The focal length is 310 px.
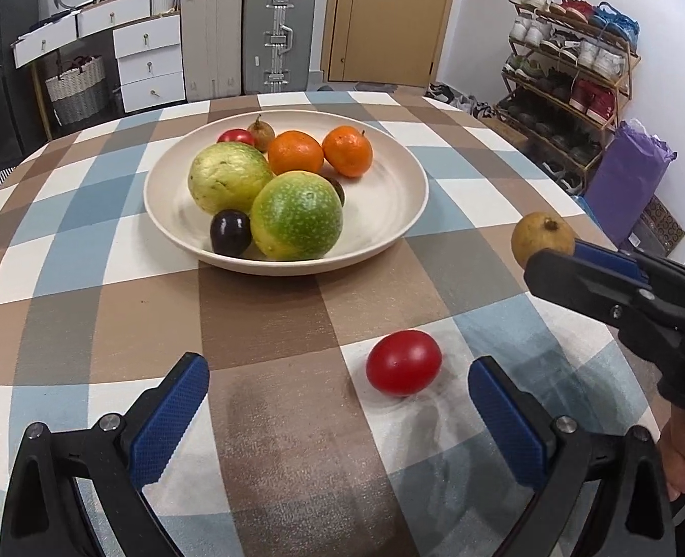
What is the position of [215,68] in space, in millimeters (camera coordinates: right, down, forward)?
(-624, -1024, 1190)

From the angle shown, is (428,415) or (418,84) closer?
(428,415)

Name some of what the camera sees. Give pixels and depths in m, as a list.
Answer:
- red tomato (403, 363): 0.118 m
- shoe rack (570, 80): 0.944 m
- cream bowl (397, 186): 0.229 m

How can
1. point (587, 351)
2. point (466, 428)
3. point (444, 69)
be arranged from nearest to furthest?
point (466, 428) < point (587, 351) < point (444, 69)

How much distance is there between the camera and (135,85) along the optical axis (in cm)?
107.1

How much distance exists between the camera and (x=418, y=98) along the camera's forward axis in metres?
0.43

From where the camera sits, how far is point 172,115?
0.31 m

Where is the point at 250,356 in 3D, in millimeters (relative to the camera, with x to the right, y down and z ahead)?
(-43, 37, 139)

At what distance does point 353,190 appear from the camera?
22.7cm

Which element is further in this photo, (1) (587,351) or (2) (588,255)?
(1) (587,351)

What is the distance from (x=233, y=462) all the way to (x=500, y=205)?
275 mm

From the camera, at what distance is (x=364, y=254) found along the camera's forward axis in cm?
15.3

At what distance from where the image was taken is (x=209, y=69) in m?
1.18

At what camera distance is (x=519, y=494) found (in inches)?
4.06

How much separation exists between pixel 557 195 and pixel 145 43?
1.66m

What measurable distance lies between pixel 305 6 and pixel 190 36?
569mm

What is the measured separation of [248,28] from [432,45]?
1.49 meters

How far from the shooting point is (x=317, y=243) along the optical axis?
147 millimetres
